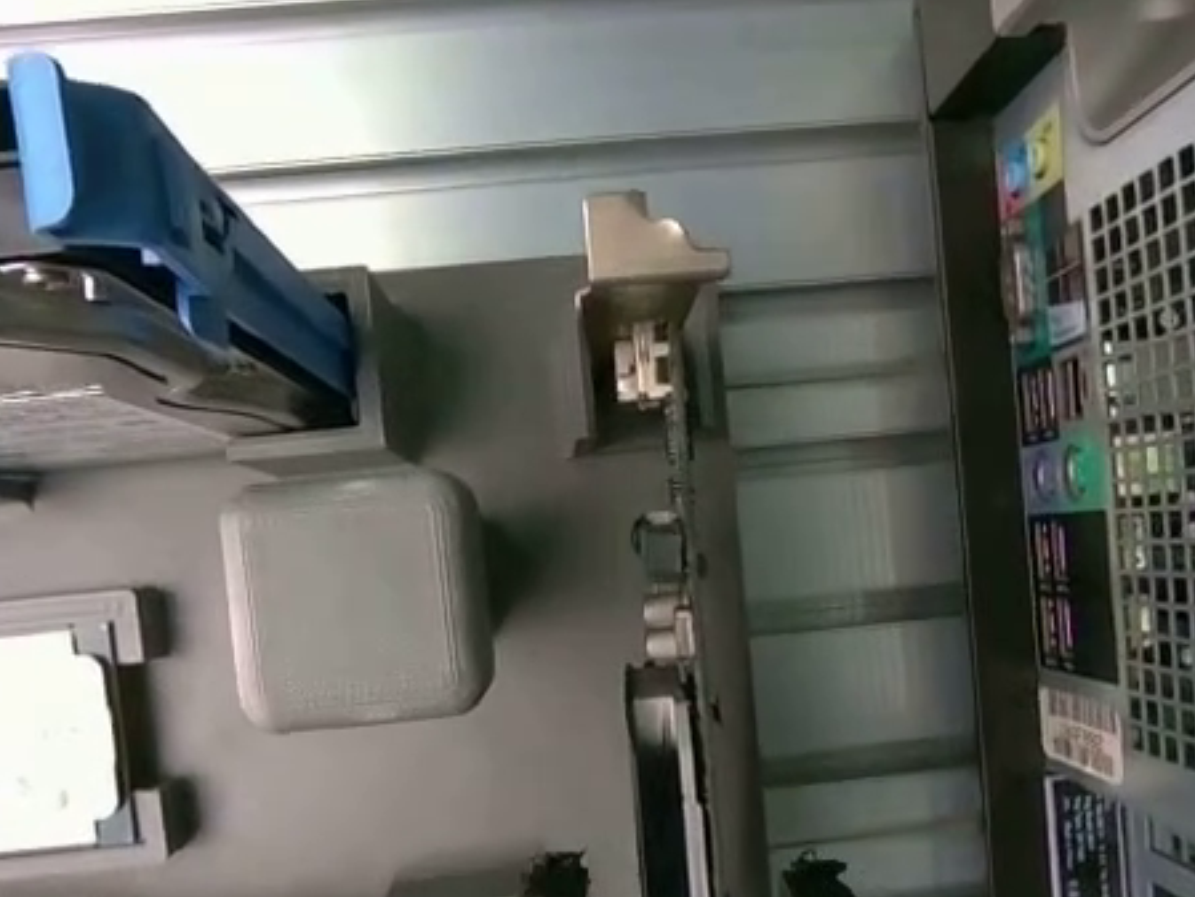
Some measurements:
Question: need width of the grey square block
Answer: 2.9 centimeters

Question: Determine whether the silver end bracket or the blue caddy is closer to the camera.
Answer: the blue caddy

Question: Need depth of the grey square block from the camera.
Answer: 11.8 centimeters

